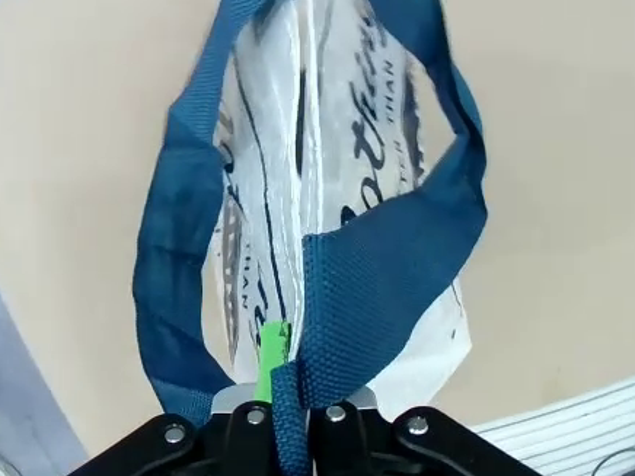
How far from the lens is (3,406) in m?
1.735

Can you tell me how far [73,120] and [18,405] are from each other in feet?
5.654

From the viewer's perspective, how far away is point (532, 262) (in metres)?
0.494

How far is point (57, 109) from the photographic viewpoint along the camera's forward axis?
0.463m

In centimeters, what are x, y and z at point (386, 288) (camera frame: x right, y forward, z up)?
(1.9, 14.0, -1.4)

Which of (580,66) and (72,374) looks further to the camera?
(72,374)

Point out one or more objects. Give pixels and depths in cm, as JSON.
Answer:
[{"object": "bag", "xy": [306, 156], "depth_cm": 13.4}]

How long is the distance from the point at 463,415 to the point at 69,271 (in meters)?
0.467

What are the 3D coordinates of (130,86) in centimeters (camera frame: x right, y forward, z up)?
(-17.2, 45.3, 14.0)

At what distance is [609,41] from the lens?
415mm

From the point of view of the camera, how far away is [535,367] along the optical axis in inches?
21.24

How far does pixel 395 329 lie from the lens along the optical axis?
0.139 metres

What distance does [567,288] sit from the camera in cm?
50.3

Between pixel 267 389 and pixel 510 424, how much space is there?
0.733 metres

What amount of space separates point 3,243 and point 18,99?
0.540 feet

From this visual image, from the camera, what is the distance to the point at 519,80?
1.426 ft

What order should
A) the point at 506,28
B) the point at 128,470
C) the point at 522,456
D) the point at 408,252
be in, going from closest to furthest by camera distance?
the point at 128,470 → the point at 408,252 → the point at 506,28 → the point at 522,456
